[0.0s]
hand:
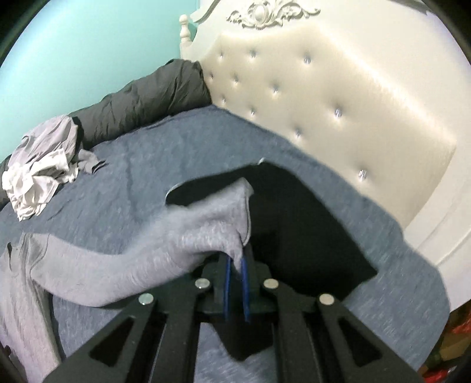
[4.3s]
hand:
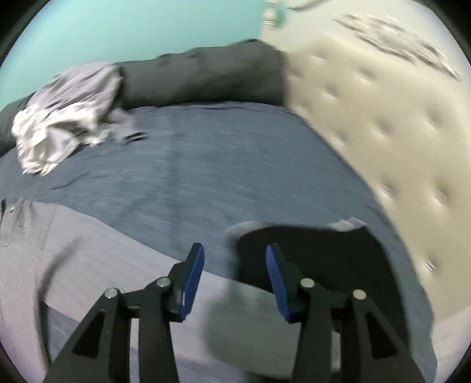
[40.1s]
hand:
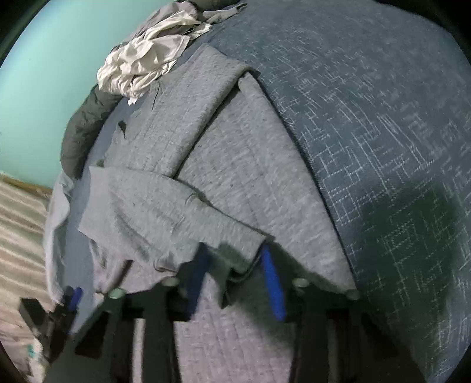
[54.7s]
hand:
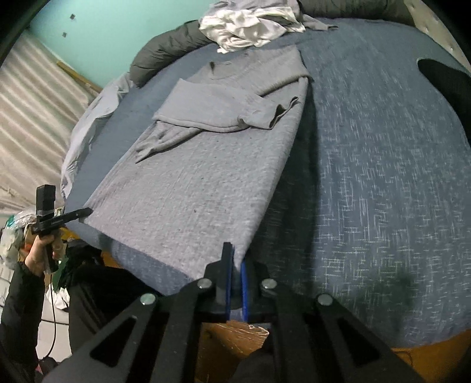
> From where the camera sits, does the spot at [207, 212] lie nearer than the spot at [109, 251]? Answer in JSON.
{"answer": true}
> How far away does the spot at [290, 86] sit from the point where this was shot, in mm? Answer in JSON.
{"answer_mm": 313}
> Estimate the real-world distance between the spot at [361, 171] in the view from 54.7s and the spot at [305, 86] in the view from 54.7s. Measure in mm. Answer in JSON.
{"answer_mm": 206}
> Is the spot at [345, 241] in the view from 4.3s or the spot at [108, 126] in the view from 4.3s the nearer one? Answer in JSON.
{"answer": "spot at [345, 241] in the view from 4.3s"}
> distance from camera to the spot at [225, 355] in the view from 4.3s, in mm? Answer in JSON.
{"answer_mm": 149}
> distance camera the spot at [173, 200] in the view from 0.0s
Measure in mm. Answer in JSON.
{"answer_mm": 322}
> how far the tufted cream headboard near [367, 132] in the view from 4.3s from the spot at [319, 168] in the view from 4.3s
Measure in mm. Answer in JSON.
{"answer_mm": 149}
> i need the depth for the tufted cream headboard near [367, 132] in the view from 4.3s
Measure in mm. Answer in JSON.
{"answer_mm": 296}
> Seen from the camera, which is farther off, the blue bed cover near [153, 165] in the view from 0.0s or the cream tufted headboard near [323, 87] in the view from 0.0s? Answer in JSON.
{"answer": "blue bed cover"}
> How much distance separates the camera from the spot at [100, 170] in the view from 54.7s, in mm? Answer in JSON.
{"answer_mm": 622}
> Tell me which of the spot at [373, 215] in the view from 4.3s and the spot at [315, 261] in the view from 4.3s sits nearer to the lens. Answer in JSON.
{"answer": "spot at [315, 261] in the view from 4.3s"}
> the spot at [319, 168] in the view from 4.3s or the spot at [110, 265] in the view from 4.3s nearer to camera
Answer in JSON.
{"answer": "spot at [110, 265] in the view from 4.3s"}
